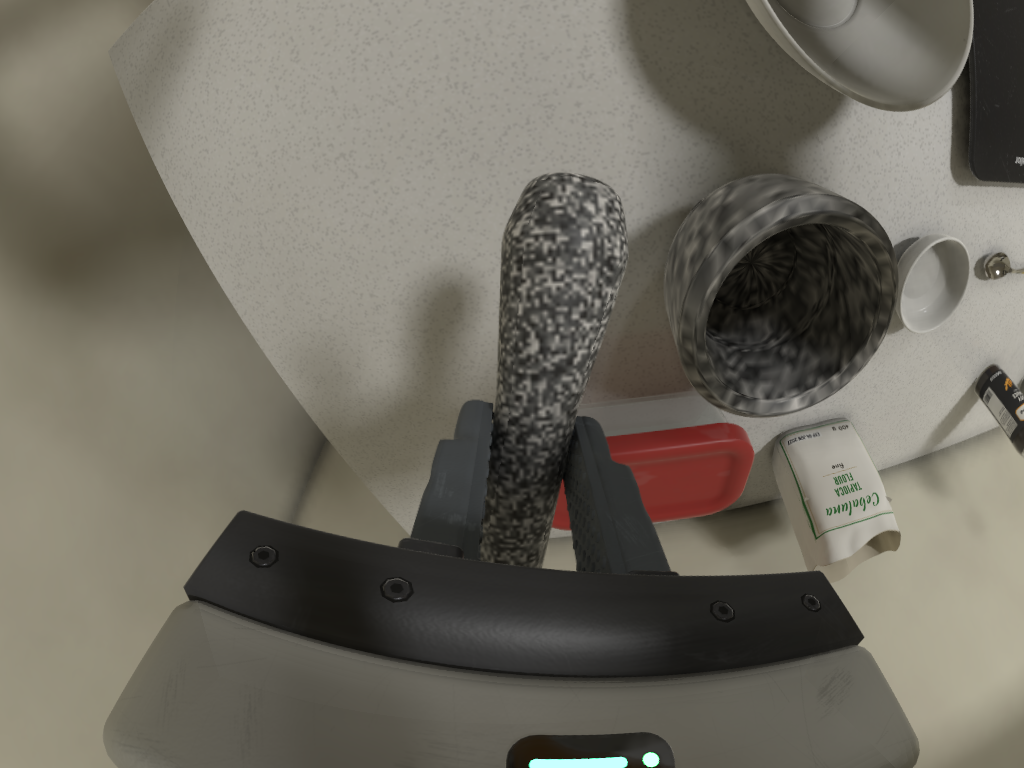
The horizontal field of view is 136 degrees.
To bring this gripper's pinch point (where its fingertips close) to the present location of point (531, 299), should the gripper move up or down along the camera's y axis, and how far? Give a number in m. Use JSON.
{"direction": "up", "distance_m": 0.040}

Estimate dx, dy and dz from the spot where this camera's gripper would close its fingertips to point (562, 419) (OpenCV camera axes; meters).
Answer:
(0.010, -0.007, -0.022)

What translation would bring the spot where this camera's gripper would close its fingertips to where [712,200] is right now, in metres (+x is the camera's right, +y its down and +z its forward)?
(0.090, -0.105, 0.027)

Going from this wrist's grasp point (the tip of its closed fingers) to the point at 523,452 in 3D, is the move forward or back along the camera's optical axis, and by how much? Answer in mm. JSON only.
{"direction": "back", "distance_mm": 22}

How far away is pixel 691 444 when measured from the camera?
0.883ft

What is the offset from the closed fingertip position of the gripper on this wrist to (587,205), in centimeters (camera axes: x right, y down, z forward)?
(1.5, -6.6, -4.2)

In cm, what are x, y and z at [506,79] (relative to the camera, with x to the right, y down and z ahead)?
(-0.3, -16.2, 19.1)

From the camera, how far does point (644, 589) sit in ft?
0.200

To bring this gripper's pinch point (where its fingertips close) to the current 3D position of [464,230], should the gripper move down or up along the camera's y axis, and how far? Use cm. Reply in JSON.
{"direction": "up", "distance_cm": 11.1}

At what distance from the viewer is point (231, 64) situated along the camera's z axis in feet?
0.574

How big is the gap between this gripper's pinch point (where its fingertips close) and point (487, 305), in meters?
0.154

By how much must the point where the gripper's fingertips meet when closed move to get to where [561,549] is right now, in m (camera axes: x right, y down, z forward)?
(0.051, 0.173, 0.320)

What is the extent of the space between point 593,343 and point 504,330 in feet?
0.086

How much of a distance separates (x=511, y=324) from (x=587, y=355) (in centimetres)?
2.4

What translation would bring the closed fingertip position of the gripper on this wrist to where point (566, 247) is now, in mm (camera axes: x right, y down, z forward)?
(9, -53, -42)

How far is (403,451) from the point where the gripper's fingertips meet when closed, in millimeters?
270

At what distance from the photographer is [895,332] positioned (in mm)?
267

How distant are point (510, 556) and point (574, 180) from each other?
0.391 ft

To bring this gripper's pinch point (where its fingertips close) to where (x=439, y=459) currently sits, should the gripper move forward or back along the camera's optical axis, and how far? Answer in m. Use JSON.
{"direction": "back", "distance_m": 0.043}

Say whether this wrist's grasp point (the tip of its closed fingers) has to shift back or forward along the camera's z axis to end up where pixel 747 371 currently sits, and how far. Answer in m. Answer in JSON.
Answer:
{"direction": "forward", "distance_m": 0.074}
